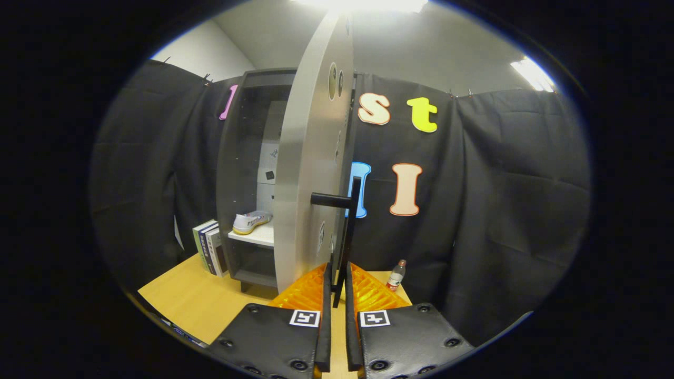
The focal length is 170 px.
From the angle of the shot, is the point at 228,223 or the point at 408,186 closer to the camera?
the point at 228,223

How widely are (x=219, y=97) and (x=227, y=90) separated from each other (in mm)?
46

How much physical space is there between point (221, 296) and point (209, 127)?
1.987 feet

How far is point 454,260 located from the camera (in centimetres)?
46.8

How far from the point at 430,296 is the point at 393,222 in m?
0.444

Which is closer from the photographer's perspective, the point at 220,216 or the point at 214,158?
the point at 220,216

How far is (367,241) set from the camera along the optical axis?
1.686ft

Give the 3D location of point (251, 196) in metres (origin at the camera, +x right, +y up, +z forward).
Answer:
(-0.181, 0.000, 0.313)

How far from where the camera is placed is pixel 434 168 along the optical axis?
47.4cm

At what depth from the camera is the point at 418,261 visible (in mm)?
529

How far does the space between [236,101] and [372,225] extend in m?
0.487

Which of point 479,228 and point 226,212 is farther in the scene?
point 479,228

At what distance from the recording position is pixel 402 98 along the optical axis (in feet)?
1.399

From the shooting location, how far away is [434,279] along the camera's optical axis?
52.4 cm

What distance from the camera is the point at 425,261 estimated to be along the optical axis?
20.86 inches

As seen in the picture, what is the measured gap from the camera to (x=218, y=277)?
0.951 feet

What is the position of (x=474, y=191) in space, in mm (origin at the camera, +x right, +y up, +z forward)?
(430, 19, 437)

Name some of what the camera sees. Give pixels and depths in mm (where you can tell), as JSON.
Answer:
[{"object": "bottle", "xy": [396, 276], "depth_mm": 365}, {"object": "wooden table", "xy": [195, 303]}]
